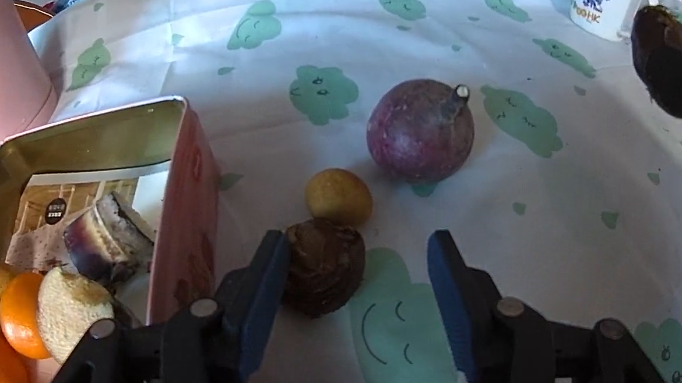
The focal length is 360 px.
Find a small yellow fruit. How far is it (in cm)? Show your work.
Position in the image: (337, 197)
Opposite edges: (305, 190), (372, 202)
Size in pixels = sqrt((372 - 305)^2 + (202 - 190)^2) = 68 px
Real size: about 2.9 cm
Distance = focal length * real size / size in pixels = 360 * 2.9 / 68 = 15.4 cm
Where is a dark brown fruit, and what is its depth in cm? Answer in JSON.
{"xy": [327, 254], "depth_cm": 12.1}
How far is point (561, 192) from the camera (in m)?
0.167
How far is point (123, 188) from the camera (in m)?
0.170
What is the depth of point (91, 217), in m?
0.114
